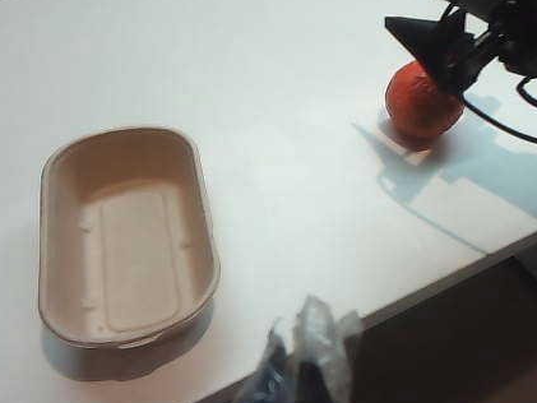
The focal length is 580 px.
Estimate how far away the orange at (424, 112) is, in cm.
54.9
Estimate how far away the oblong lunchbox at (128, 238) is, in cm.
45.6
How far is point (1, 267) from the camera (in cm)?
43.5
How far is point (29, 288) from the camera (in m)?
0.42
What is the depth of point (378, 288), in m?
0.45
